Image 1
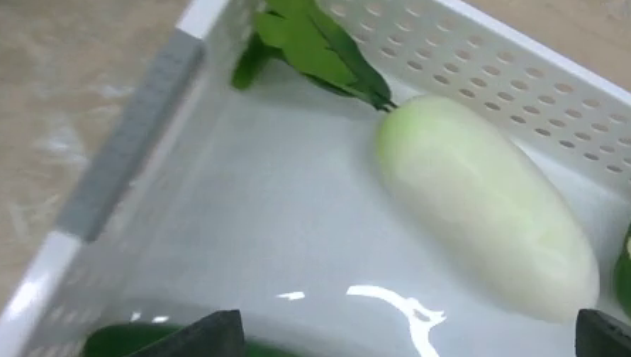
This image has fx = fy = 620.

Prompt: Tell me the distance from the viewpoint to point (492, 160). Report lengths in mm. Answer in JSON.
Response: {"answer_mm": 261}

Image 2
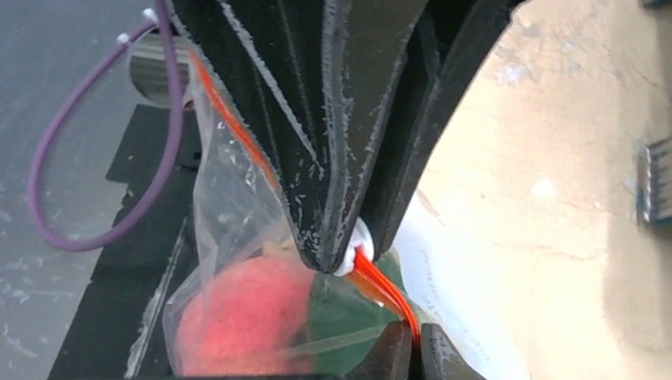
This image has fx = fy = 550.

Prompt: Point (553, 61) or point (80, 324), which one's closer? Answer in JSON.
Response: {"answer": "point (80, 324)"}

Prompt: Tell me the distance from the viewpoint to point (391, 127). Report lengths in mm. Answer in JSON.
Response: {"answer_mm": 117}

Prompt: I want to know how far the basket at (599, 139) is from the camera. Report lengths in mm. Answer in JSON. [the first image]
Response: {"answer_mm": 280}

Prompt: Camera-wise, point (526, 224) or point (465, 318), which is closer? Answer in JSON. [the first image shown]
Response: {"answer": "point (526, 224)"}

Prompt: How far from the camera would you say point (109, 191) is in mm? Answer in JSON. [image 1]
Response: {"answer_mm": 220}

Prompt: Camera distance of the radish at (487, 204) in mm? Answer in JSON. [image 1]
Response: {"answer_mm": 259}

